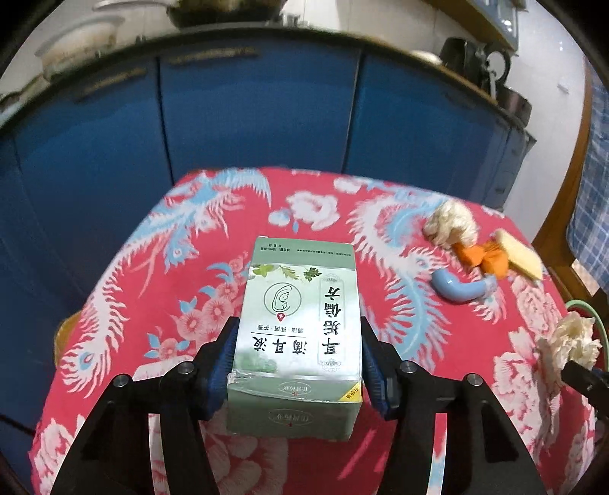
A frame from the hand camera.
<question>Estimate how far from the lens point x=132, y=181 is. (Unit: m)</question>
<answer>0.358 meters</answer>
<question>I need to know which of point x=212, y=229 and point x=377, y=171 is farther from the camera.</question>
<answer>point x=377, y=171</answer>
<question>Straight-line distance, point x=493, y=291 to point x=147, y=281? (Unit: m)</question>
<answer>0.307 meters</answer>
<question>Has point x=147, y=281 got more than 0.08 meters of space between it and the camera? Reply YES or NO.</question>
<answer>YES</answer>
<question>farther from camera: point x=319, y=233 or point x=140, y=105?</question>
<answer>point x=140, y=105</answer>
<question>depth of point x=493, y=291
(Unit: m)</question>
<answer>0.160 meters</answer>
